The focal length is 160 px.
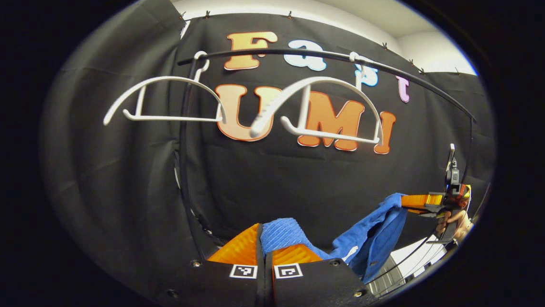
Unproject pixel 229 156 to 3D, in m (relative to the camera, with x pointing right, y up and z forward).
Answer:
(-0.227, -0.021, 0.795)

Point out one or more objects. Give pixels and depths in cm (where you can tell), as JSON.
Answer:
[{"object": "black cloth wall", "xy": [266, 177], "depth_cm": 81.5}, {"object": "laundry hamper", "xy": [415, 258]}, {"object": "blue garment", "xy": [371, 244]}, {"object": "dark curved rail", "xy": [324, 55], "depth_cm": 22.3}]

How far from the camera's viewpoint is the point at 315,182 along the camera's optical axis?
828mm

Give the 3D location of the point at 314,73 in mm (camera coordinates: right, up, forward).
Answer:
(235, 499, 712)

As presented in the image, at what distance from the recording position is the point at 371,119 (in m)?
0.766

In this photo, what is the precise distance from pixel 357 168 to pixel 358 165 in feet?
0.061

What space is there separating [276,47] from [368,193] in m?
1.180

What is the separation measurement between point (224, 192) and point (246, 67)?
809mm

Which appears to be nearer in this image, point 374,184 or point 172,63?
point 172,63

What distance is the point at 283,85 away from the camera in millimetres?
722

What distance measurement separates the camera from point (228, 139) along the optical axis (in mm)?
774

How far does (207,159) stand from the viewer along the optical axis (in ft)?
2.681

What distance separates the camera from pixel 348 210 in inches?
34.18

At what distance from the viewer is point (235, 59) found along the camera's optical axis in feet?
2.207

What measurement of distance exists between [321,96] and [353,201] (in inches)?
29.90

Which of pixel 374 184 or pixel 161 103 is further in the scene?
pixel 374 184

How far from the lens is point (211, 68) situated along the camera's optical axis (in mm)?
677
